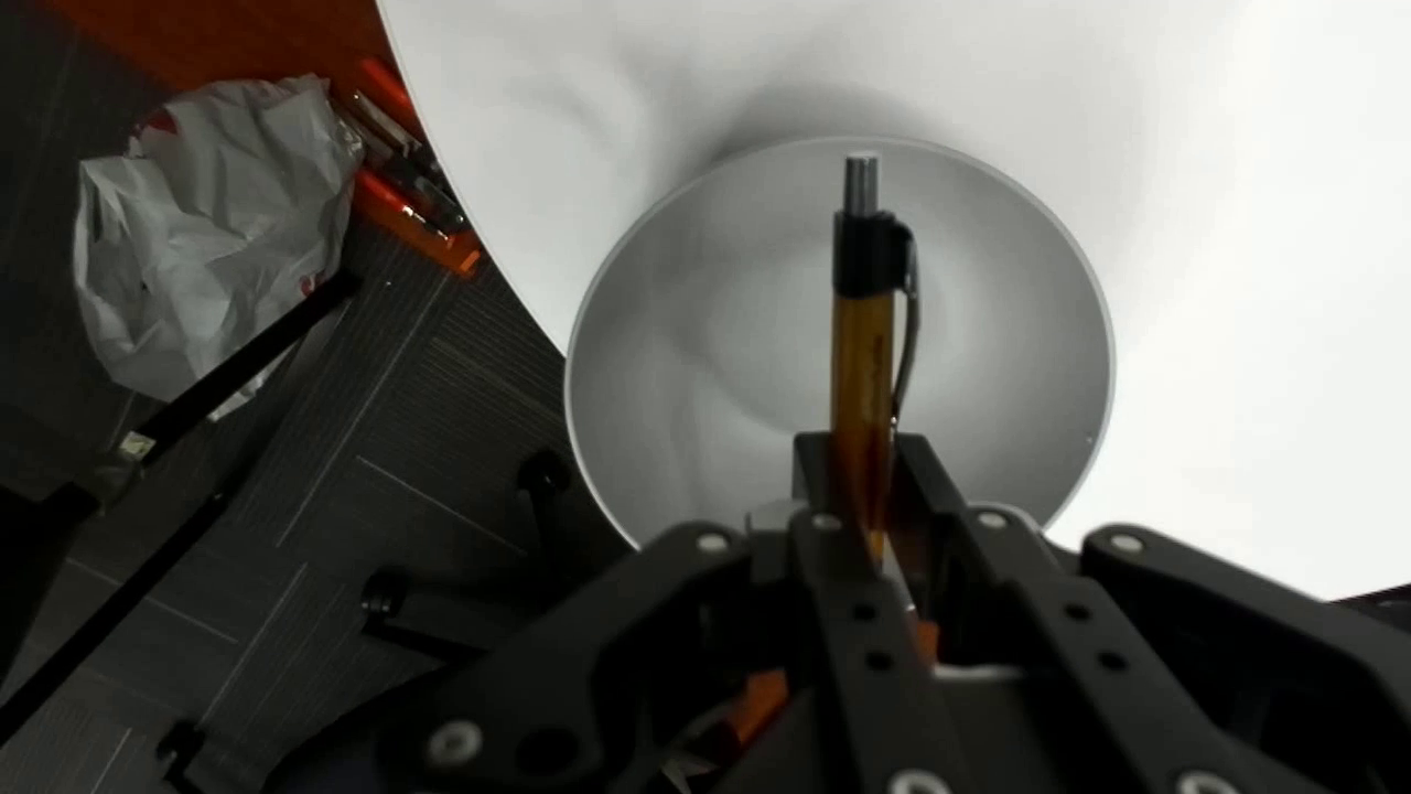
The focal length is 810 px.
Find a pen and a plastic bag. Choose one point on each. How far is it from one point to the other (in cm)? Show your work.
Pen: pixel (863, 342), depth ≈ 14.4 cm
Plastic bag: pixel (219, 231), depth ≈ 83.0 cm
Gap across the image ≈ 55.7 cm
Depth gap = 83.0 - 14.4 = 68.6 cm
Distance = √(gap across the image² + depth gap²) = √(55.7² + 68.6²) = 88.4 cm
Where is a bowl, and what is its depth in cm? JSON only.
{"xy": [717, 330], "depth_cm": 30.9}
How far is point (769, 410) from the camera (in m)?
0.325
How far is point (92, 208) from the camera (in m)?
0.787
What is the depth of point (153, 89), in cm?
99.8
